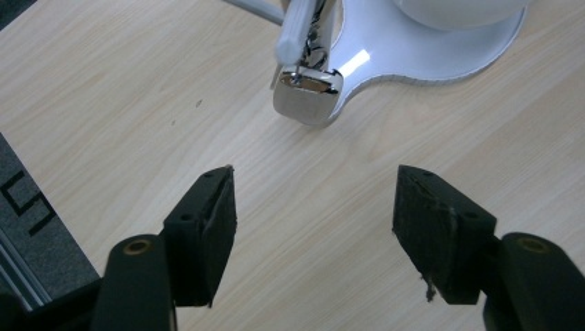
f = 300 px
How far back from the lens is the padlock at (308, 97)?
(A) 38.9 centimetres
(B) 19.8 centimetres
B
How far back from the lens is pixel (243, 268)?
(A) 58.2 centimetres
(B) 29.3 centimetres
B
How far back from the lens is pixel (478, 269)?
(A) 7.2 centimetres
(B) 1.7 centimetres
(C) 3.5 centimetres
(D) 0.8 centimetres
A
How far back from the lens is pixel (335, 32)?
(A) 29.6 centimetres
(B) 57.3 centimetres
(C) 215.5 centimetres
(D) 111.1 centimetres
A
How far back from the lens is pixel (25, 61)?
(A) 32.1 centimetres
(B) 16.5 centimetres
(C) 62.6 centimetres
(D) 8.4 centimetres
A
